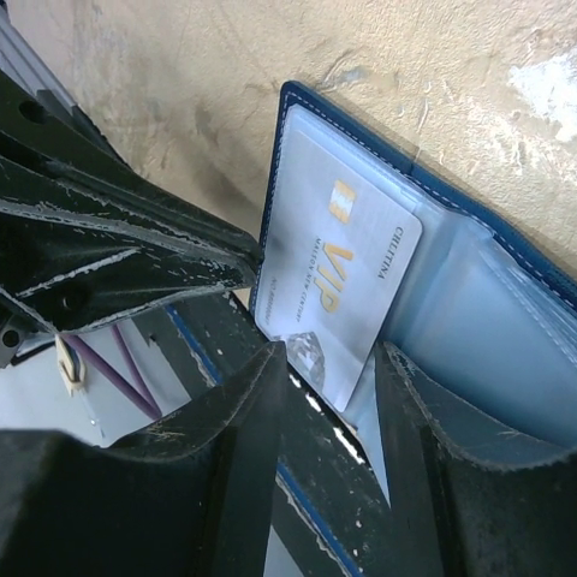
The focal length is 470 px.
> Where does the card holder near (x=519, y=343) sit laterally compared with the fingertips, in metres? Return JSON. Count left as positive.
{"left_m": -0.04}
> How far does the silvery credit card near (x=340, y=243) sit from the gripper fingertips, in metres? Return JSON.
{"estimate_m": 0.03}
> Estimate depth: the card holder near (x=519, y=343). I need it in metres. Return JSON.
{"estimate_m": 0.10}
